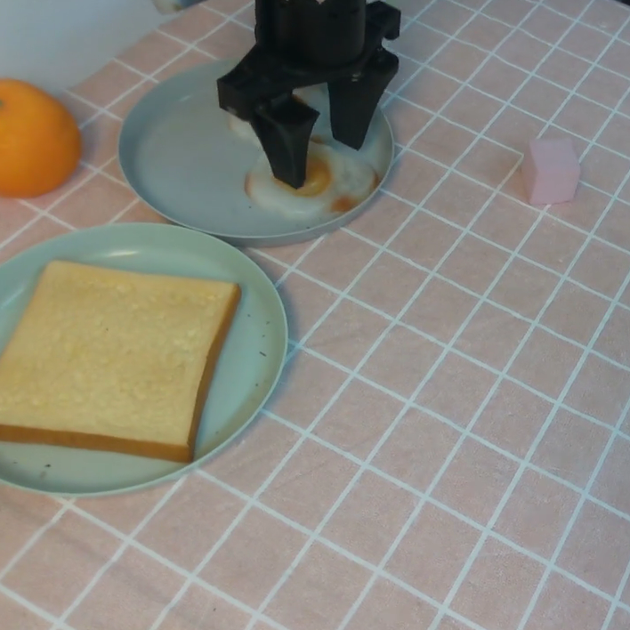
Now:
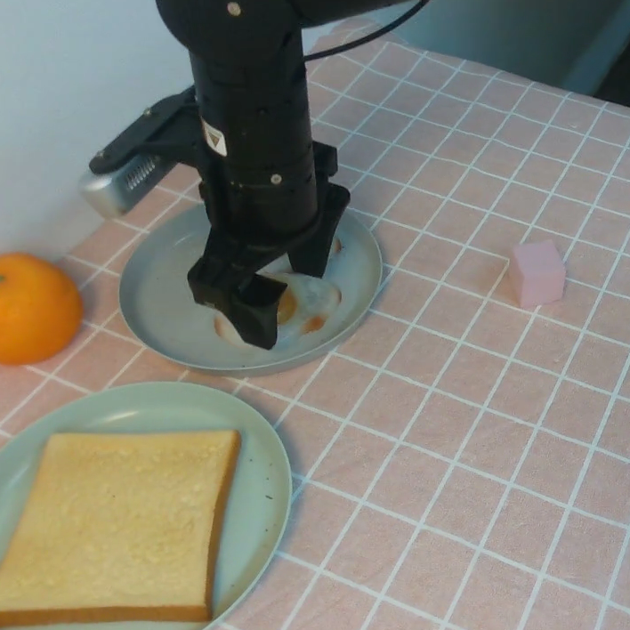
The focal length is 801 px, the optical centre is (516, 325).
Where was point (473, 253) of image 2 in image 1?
[487, 143]
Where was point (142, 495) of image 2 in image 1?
[133, 339]
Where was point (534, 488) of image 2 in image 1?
[525, 381]
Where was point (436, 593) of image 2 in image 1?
[419, 468]
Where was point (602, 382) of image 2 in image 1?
[604, 287]
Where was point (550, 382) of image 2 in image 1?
[552, 281]
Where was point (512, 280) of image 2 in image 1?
[524, 175]
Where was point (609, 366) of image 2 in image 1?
[612, 272]
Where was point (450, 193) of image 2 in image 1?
[469, 79]
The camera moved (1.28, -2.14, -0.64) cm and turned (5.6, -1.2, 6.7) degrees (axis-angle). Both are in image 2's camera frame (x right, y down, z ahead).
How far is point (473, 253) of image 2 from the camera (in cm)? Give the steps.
In image 1: (487, 143)
Lens distortion: small
With the camera's turn undone = (487, 143) rotated by (-5.6, 1.2, -6.7) degrees = (488, 227)
Disparity in y = 227 − 253 = -26 px
Pixels from centre = 227 − 325 = -98 px
Depth = (focal length × move down − pixels from centre × move ahead) / disparity = (801 × (-2.14) − (-98) × (-0.64)) / (-26) = (-1714.14 − 62.72) / (-26) = -1776.86 / (-26) = 68.3 cm
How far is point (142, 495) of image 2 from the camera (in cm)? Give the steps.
In image 1: (133, 339)
Lens distortion: small
With the camera's turn undone = (133, 339) rotated by (-5.6, 1.2, -6.7) degrees = (159, 461)
Disparity in y = 461 − 495 = -34 px
Pixels from centre = 461 − 325 = 136 px
Depth = (focal length × move down − pixels from centre × move ahead) / disparity = (801 × (-2.14) − 136 × (-0.64)) / (-34) = (-1714.14 − (-87.04)) / (-34) = -1627.1 / (-34) = 47.9 cm
